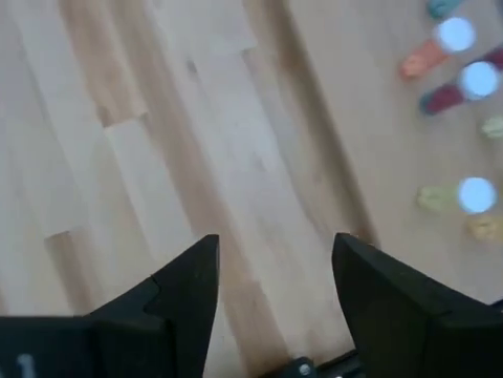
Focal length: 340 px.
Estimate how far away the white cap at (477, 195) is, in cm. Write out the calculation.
True size ≈ 2.8 cm
Edge pixels: (458, 195), (496, 195)
Size in pixels = 496 - 458 = 38 px
Depth = focal length × true size / size in pixels = 340 × 2.8 / 38 = 25.1 cm
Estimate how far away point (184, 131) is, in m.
0.337
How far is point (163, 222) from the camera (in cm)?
33.0
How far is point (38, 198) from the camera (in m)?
0.320
